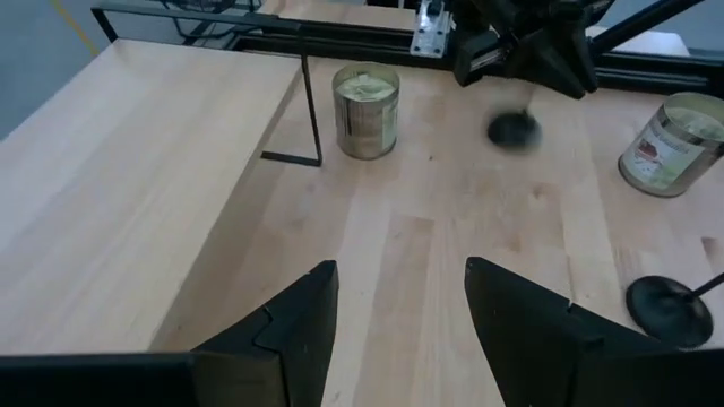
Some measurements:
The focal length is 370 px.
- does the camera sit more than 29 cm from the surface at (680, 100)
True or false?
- True.
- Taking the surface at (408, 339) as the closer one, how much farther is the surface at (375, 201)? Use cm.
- by 9.1 cm
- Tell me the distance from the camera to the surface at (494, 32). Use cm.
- It's about 35.3 cm away.
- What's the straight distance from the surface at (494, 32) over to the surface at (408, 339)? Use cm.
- Roughly 30.3 cm in a straight line.
